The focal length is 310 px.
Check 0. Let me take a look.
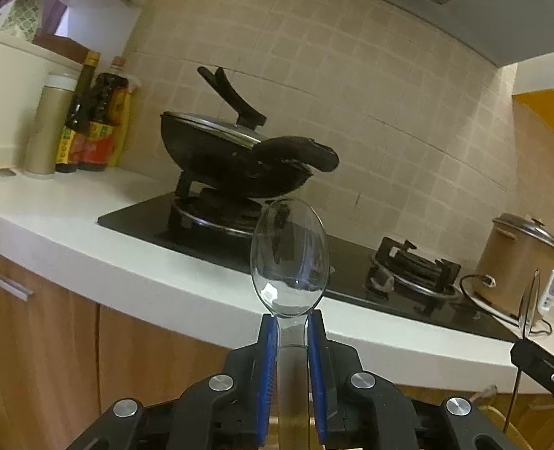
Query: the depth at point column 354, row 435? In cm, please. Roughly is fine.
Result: 6 centimeters
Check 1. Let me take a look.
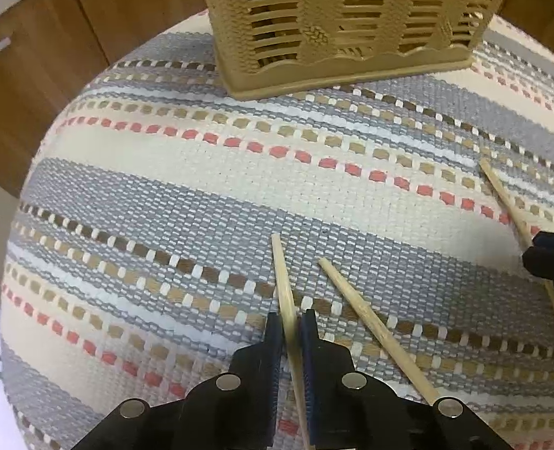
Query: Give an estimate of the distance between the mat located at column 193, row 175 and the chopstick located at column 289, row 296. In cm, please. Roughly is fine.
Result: 8 centimeters
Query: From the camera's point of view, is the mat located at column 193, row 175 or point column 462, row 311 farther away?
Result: The mat located at column 193, row 175
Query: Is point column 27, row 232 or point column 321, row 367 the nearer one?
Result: Point column 321, row 367
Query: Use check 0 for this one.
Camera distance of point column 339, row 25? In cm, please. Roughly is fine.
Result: 77 centimeters
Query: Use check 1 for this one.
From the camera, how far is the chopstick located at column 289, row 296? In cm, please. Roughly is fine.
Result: 13 centimeters
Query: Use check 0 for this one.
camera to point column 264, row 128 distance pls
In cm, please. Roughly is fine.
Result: 84 centimeters
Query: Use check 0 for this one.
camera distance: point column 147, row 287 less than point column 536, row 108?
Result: Yes
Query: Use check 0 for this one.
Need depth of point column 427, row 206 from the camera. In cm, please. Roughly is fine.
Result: 89 centimeters
